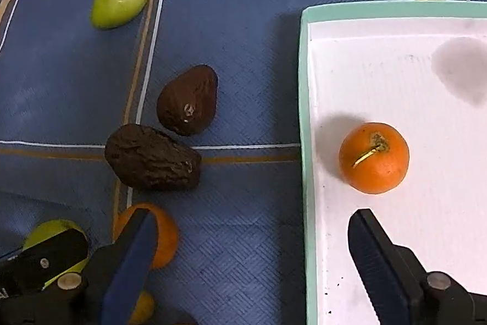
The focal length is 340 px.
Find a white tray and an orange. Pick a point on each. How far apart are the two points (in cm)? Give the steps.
White tray: pixel (485, 89), depth ≈ 17.6 cm
Orange: pixel (375, 157), depth ≈ 14.7 cm
Offset across the image ≈ 9.9 cm
Depth offset = 17.6 − 14.7 = 2.9 cm
Distance = √(offset across the image² + depth offset²) = √(9.9² + 2.9²) = 10.3 cm
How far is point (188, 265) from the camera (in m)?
0.17
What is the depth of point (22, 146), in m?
0.23
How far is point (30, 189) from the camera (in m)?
0.21
